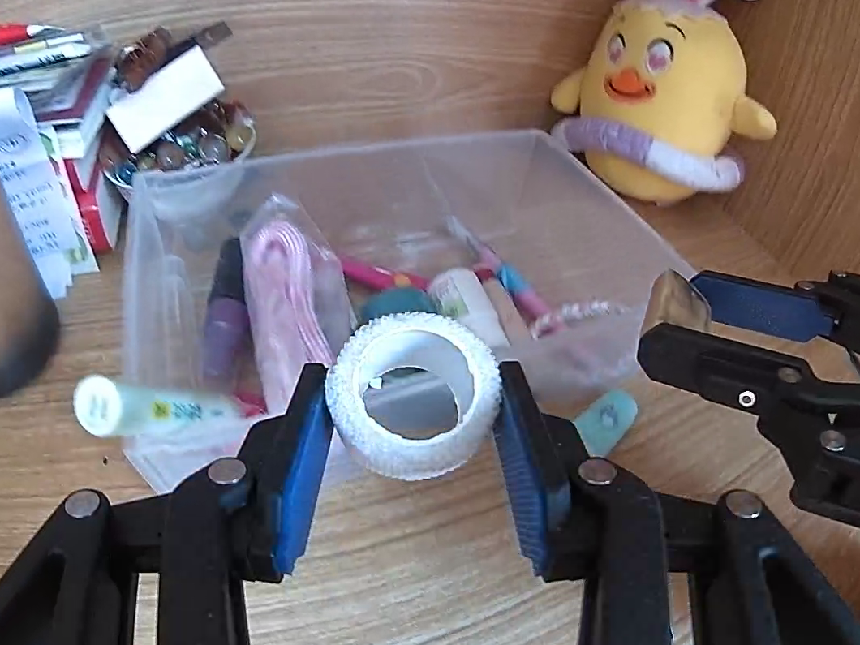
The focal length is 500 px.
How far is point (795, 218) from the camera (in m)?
0.344
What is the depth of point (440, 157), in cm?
30.5
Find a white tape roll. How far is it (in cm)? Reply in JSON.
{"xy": [403, 341], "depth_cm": 11.6}
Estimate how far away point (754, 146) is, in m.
0.374
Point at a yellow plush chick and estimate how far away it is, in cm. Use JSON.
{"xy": [660, 99], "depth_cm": 33.6}
